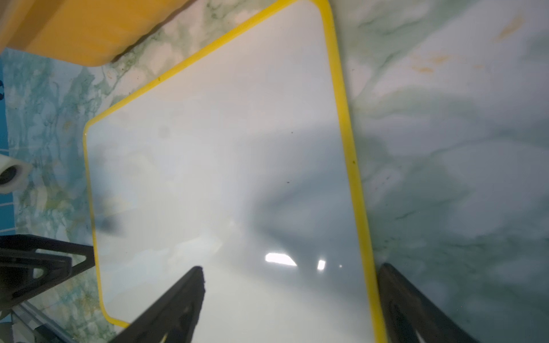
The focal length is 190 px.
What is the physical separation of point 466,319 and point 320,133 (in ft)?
0.34

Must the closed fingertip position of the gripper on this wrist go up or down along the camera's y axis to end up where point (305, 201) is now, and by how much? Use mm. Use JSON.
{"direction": "up", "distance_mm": 33}

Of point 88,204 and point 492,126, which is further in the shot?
point 88,204

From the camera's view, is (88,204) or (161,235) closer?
(161,235)

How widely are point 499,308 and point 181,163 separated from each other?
0.647ft

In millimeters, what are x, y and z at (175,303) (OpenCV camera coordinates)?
(-44, 51, 78)

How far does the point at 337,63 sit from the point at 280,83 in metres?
0.03

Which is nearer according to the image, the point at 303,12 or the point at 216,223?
the point at 303,12

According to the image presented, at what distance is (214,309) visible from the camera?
145mm

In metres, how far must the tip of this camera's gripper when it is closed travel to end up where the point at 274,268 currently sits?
0.03

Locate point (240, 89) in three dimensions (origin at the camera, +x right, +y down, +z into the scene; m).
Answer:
(-0.029, -0.050, 0.130)

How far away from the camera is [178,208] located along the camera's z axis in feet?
0.52

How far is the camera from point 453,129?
0.09 m

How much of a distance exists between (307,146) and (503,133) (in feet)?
0.27

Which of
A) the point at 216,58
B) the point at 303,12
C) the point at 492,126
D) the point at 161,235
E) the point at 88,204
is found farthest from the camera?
the point at 88,204

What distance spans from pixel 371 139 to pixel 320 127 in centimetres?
2.7

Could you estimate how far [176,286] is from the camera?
83 millimetres

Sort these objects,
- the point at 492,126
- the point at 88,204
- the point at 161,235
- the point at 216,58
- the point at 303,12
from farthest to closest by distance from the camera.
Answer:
the point at 88,204 > the point at 161,235 > the point at 216,58 > the point at 303,12 > the point at 492,126

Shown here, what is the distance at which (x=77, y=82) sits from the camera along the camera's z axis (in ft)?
0.76

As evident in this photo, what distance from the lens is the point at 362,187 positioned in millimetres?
100

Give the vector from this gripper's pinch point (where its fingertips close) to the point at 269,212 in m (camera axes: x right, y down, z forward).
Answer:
(-0.009, -0.025, 0.028)

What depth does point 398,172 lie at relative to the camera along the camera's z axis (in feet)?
0.31

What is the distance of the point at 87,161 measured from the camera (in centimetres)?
22.6

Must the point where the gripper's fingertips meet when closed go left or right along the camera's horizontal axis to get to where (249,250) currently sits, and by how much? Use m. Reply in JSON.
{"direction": "left", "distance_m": 0.023}

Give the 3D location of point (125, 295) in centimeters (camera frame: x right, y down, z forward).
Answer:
(-16.1, 12.1, 19.7)

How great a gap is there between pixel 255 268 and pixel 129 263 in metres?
0.15

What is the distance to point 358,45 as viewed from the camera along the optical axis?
100mm
